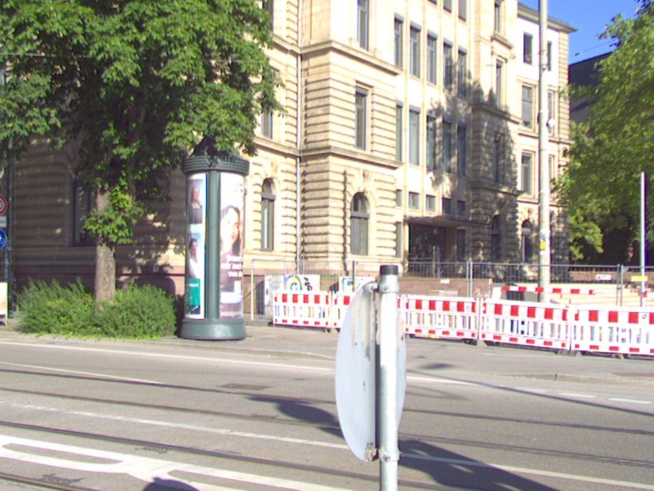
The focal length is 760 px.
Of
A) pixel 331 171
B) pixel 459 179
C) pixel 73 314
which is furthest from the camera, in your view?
pixel 459 179

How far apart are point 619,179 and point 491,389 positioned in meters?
21.4

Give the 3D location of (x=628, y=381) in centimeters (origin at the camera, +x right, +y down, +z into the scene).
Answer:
(460, 204, 1210)

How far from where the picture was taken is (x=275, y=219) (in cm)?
3260

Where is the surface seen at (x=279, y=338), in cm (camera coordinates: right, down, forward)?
(-124, 235, 1955)

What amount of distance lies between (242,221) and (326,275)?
14.0m

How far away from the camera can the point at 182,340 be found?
18260mm

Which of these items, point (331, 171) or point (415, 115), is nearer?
point (331, 171)

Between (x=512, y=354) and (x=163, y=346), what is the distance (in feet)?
26.1

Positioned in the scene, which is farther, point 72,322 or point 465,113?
point 465,113

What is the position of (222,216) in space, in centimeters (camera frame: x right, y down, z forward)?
(-253, -67, 1803)

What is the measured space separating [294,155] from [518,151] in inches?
960

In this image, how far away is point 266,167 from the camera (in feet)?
103

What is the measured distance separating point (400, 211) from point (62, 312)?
2270 cm

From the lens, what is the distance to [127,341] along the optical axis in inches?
705

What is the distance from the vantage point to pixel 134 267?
25.6 m

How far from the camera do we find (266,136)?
3294cm

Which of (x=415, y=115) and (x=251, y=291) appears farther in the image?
(x=415, y=115)

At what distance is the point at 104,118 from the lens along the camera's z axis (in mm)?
18467

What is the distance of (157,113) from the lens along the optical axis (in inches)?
683

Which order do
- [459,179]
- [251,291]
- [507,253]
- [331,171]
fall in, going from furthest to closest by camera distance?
1. [507,253]
2. [459,179]
3. [331,171]
4. [251,291]

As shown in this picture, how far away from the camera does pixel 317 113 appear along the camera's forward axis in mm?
33206

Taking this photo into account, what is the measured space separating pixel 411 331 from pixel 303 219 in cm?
1435
